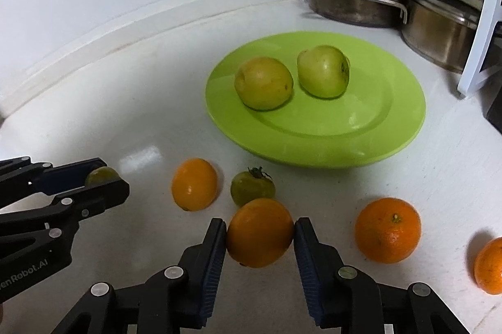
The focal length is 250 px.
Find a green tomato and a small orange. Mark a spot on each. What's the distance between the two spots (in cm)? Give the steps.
Green tomato: at (250, 184), depth: about 16.0 cm
Small orange: at (387, 227), depth: about 12.2 cm
Offset in the image plane: about 7.8 cm
Depth offset = 16.0 - 12.2 = 3.8 cm
Total distance = sqrt(offset in the image plane^2 + depth offset^2) = sqrt(7.8^2 + 3.8^2) = 8.7 cm
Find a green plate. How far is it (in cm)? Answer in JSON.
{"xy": [362, 127], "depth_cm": 20.5}
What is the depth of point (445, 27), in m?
0.231
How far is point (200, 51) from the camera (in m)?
0.336
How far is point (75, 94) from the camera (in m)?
0.320
